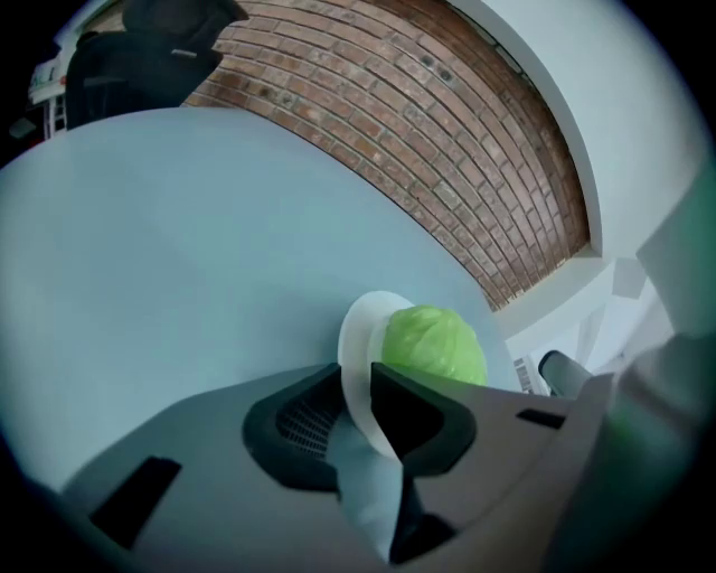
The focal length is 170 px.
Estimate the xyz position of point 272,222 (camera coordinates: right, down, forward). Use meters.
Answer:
(-0.085, -0.061, 0.152)

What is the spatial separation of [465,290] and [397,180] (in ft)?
1.368

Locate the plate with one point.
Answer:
(361,335)

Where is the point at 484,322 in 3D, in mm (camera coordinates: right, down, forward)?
(361, 112, 406)

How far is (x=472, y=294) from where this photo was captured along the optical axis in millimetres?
487

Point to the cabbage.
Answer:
(434, 344)

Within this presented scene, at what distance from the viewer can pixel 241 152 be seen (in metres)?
0.193

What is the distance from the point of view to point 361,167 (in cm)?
49.0

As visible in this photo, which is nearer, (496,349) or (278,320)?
(278,320)

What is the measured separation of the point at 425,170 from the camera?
1.543ft

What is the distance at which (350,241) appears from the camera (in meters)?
0.220

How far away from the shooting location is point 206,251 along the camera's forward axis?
0.309ft

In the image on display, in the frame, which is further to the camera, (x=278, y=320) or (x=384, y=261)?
(x=384, y=261)

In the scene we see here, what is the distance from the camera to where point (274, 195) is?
18.0 centimetres

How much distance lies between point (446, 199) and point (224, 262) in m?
0.651

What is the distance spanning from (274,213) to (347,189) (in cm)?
23.6

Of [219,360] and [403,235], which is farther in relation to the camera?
[403,235]

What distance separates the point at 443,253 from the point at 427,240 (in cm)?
9.3

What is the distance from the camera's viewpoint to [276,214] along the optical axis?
0.163 meters
